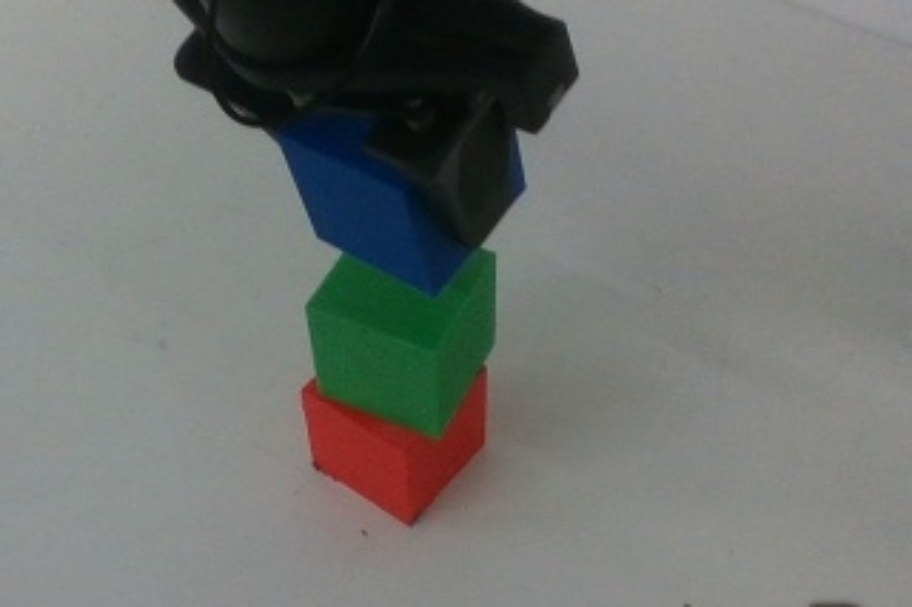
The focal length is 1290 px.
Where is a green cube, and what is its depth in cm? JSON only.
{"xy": [403, 343], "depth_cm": 42.2}
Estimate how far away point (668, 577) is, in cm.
47.4
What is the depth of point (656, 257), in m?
0.57
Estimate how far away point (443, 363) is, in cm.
42.6
